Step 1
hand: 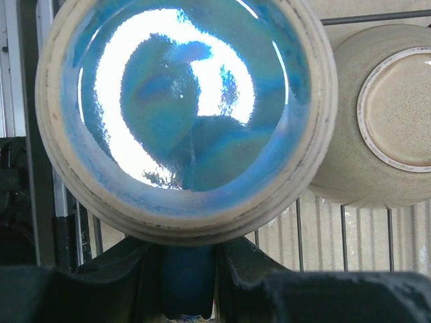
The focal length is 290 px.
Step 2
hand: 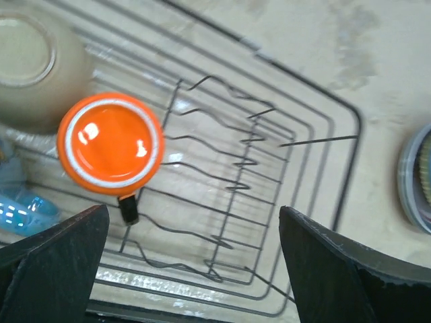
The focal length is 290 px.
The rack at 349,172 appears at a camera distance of 46.3cm.
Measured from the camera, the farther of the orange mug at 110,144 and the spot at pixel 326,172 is the spot at pixel 326,172.
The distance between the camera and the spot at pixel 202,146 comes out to 37.0cm.
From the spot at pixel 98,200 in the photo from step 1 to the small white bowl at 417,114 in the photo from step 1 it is 14.5cm.
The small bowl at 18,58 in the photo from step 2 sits 22.0cm from the camera.
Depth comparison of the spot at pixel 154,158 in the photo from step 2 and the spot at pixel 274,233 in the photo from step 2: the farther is the spot at pixel 274,233 in the photo from step 2.
